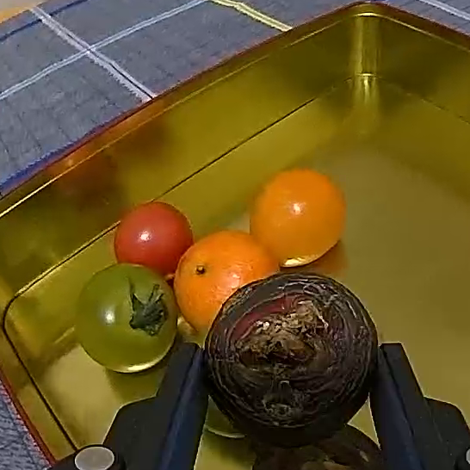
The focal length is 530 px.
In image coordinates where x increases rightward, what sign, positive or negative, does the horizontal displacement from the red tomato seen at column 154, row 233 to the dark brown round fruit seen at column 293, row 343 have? Positive
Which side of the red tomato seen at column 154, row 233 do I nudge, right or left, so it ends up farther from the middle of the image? Right
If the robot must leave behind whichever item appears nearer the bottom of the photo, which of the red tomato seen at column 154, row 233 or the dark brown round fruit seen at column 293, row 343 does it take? The red tomato
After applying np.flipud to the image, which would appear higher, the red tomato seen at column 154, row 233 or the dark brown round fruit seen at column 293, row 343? The dark brown round fruit
